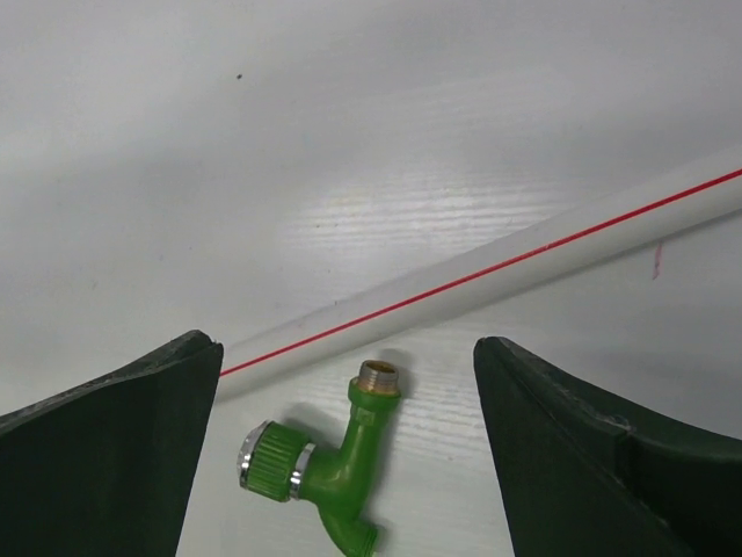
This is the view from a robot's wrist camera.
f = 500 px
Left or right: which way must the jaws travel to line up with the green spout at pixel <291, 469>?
Going by the photo, left.
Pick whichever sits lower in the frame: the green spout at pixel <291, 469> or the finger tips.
In the frame, the green spout at pixel <291, 469> appears lower than the finger tips.
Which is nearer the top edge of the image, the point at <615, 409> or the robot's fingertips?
The robot's fingertips are nearer the top of the image than the point at <615, 409>.
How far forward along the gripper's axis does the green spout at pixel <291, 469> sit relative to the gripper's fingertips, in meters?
0.008 meters more.
